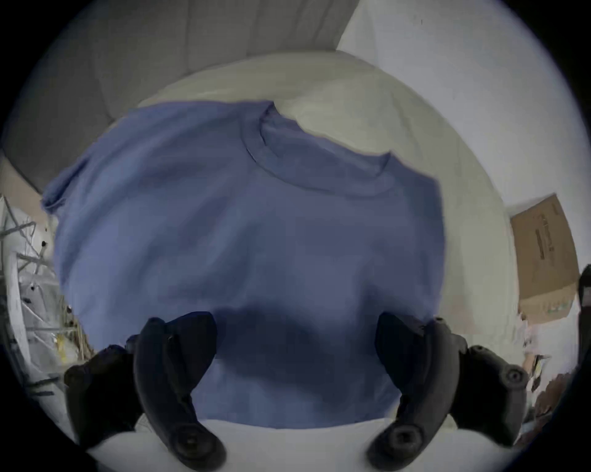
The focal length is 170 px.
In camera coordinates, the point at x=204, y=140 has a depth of 15.5 cm.
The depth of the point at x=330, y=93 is 23.7 cm.
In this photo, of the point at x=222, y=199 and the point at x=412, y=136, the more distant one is the point at x=412, y=136.
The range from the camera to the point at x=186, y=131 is 15.7 cm.
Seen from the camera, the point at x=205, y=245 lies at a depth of 14.0 cm.
